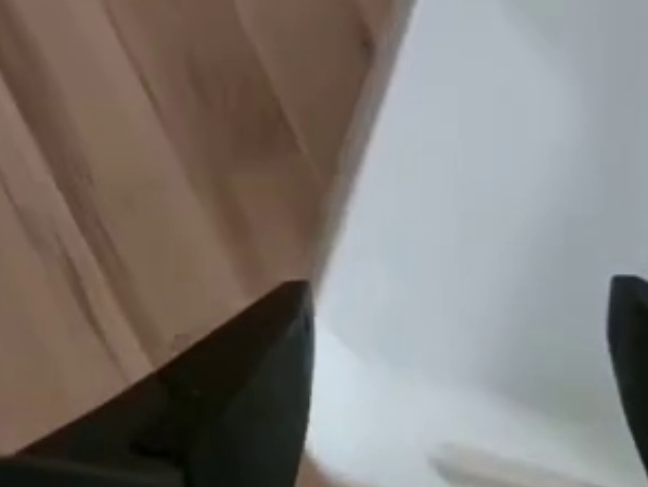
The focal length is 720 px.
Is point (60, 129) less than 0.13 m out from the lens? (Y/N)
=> N.
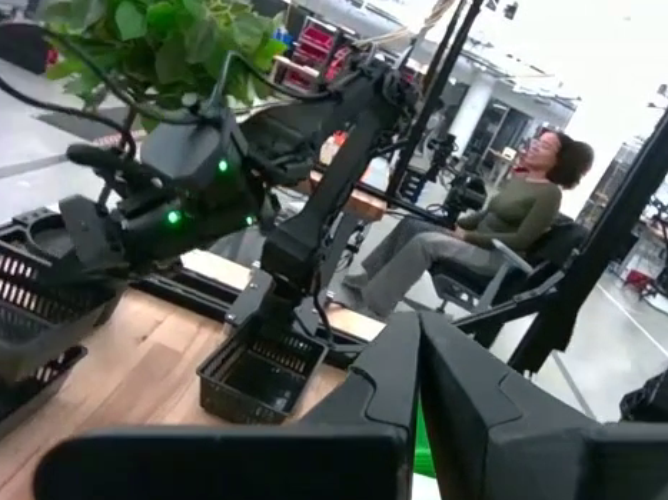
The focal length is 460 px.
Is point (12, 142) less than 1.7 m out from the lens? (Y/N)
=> N.
